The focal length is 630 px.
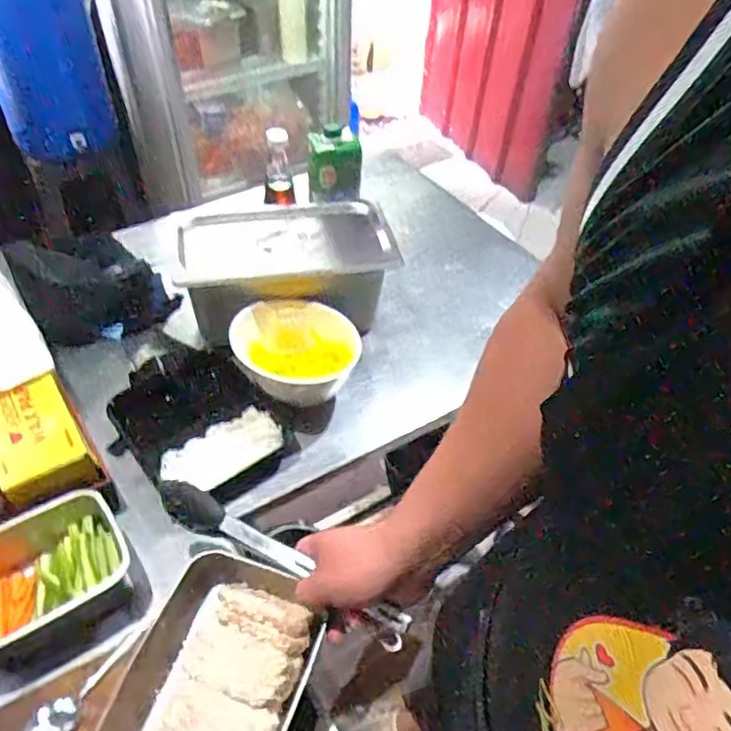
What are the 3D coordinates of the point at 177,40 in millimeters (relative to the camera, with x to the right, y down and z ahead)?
(-479, -823, 1647)

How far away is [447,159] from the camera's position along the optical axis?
8.777ft

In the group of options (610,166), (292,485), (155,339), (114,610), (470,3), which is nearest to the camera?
(610,166)

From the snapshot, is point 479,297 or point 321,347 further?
point 479,297

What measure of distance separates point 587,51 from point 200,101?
1.226 metres

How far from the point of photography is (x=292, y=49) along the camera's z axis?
1.937 metres

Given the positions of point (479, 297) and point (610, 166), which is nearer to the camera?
point (610, 166)

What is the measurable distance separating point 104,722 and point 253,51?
5.701ft

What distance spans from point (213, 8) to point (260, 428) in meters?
1.336

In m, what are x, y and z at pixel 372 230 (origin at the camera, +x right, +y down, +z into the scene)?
(0.010, -0.193, 0.929)

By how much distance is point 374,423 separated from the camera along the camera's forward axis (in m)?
0.867

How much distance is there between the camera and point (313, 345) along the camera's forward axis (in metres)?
0.843

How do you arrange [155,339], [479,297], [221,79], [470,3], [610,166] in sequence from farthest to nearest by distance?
[470,3], [221,79], [479,297], [155,339], [610,166]

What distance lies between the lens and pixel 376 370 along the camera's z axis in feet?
3.039

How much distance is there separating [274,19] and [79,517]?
163.8cm

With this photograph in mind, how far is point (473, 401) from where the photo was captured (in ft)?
1.779

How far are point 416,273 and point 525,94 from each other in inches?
62.47

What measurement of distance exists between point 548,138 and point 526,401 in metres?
2.269

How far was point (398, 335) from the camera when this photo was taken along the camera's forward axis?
99.5 cm

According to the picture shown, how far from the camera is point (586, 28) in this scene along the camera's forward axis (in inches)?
82.97

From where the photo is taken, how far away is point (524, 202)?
8.412ft

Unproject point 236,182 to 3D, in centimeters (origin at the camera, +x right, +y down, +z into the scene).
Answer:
(-45.4, -63.6, 224.3)

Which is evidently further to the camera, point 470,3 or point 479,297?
point 470,3
